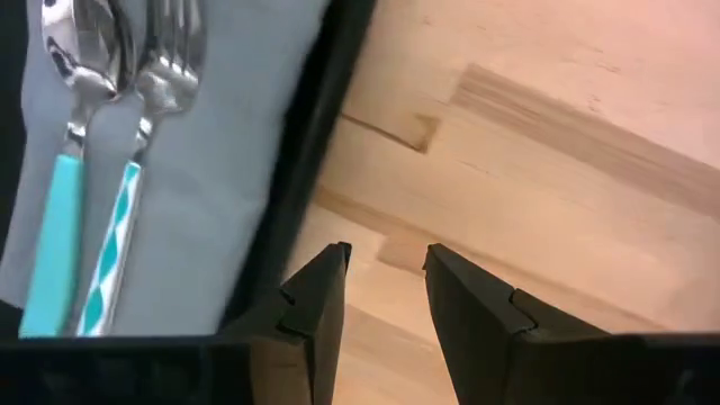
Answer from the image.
From the camera's view, to reach the teal handle at x=51, y=294, which way must the teal-handled fork at x=173, y=54 travel horizontally?
left
With respect to the teal handle at x=51, y=294, what is the relative position of the grey cloth at x=214, y=151 along the camera's left/right, up/down and forward/back axes? [millimeters] Positive means right and down and forward.
102, -75, -27
Do the gripper's fingertips sit within 300 millimetres of the spoon at x=86, y=28, measured in a straight line? True or false?
True.
With this view, which vertical direction should the gripper go to avoid bumping into the teal-handled fork at x=173, y=54?
down
